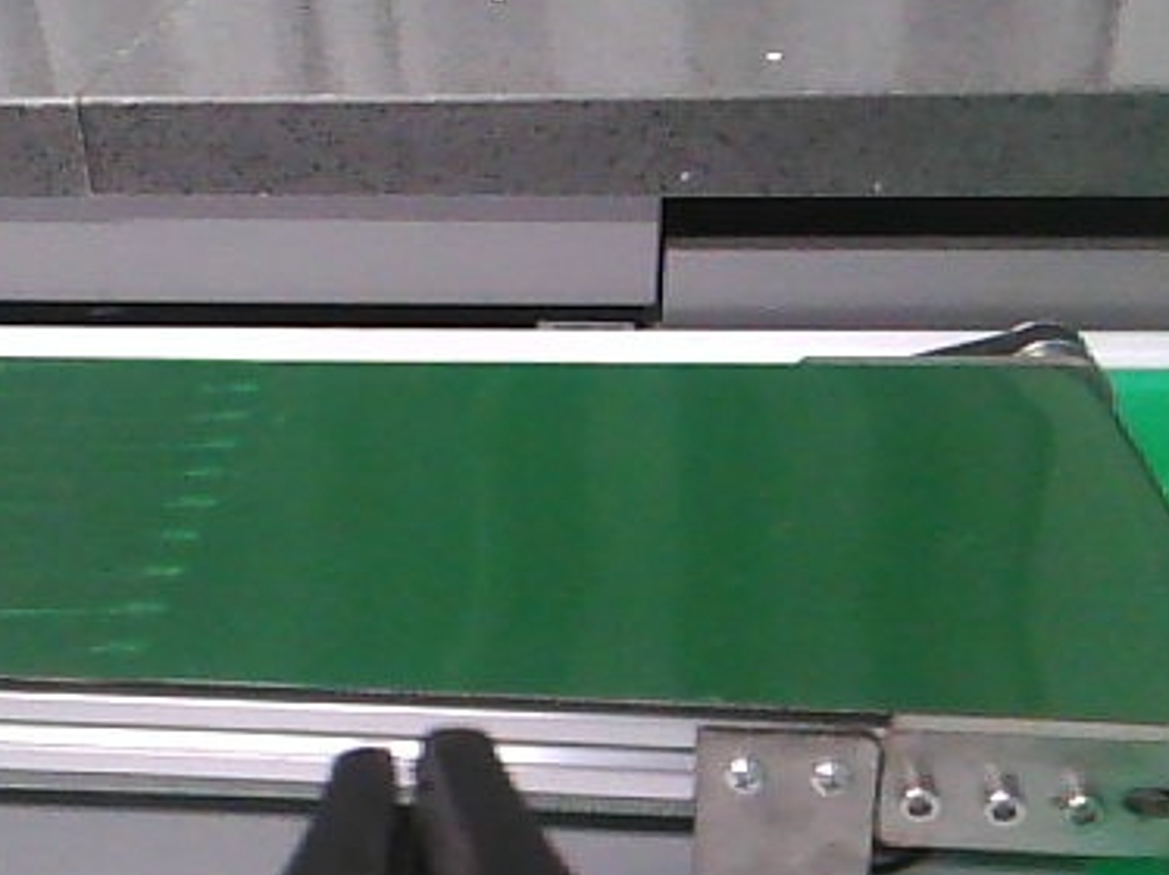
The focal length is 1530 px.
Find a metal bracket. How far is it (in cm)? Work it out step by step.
Pixel: (779, 798)
Opposite edges: (694, 863), (866, 866)
Size in the image = sqrt((866 - 694)^2 + (866 - 863)^2) = 172 px
Real size ≈ 3.1 cm
Distance = focal length * real size / size in the image = 1530 * 3.1 / 172 = 27.6 cm
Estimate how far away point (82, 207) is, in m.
0.58
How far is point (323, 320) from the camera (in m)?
0.59
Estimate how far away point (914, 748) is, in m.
0.27
